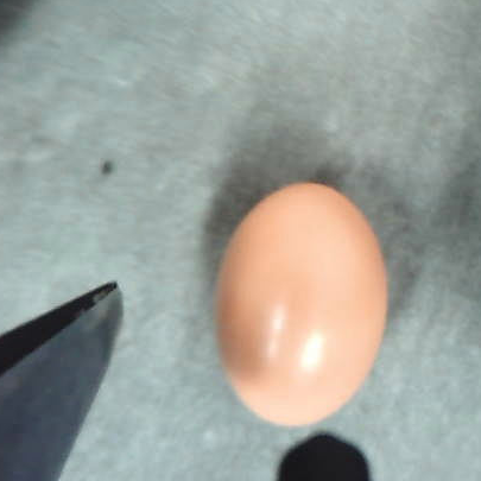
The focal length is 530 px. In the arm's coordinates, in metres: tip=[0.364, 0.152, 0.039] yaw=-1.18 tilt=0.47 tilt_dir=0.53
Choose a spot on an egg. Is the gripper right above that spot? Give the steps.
Egg: pixel (302, 304)
Spot straight below the gripper: (316, 297)
Error right in the image: about -0.002 m
Error up in the image: about 0.000 m
Image right, in the arm's axes = (cos(yaw), sin(yaw)) = (cos(-1.18), sin(-1.18)) = (0.381, -0.925)
Image up, in the arm's axes = (-sin(yaw), cos(yaw)) = (0.925, 0.381)
Move = error right * image right + error up * image up = -0.002 * (0.381, -0.925) + 0.000 * (0.925, 0.381) = (-0.001, 0.002) m
Goal = tip + move = (0.364, 0.152) + (-0.001, 0.002) = (0.363, 0.154) m
Distance to move = sqrt((-0.001)^2 + 0.002^2) = 0.002 m
Lined up (within 0.02 m)? 0.002 < 0.02, so yes
